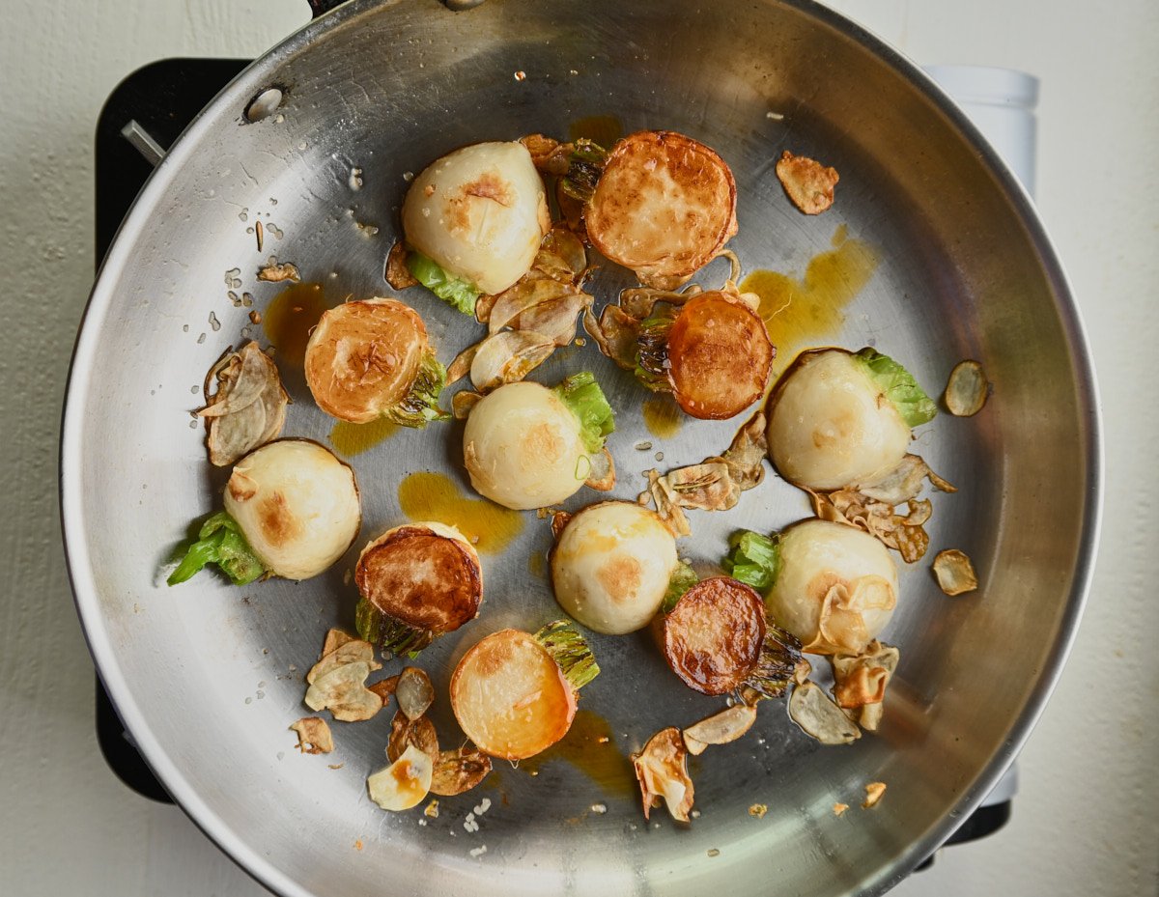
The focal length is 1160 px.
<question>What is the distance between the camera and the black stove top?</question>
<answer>About 34.9 cm</answer>
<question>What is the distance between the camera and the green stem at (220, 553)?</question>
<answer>About 35.0 cm</answer>
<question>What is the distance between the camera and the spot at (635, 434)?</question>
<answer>About 37.0 cm</answer>
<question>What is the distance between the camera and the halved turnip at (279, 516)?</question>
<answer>About 34.3 cm</answer>
